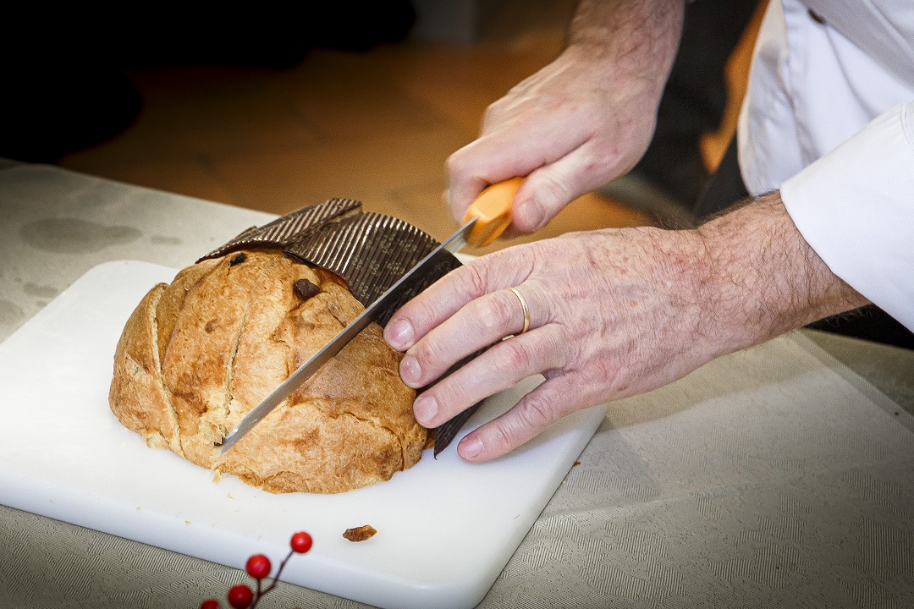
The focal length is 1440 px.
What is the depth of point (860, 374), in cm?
98.6
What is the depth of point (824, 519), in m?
0.834
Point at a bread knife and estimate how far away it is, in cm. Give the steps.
Position in the image: (470, 233)
Edges: (220, 452), (522, 181)
Size in the image = sqrt((522 - 220)**2 + (452 - 181)**2) = 406 px
True size ~ 24.1 cm
Depth = focal length * true size / size in the image = 1440 * 24.1 / 406 = 85.5 cm
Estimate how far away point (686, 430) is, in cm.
90.5
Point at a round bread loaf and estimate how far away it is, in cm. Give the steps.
Position in the image: (246, 359)
Edges: (128, 321), (426, 441)
Size in the image = sqrt((426 - 128)**2 + (441 - 321)**2) = 321 px
True size ~ 18.1 cm
Depth = focal length * true size / size in the image = 1440 * 18.1 / 321 = 81.2 cm
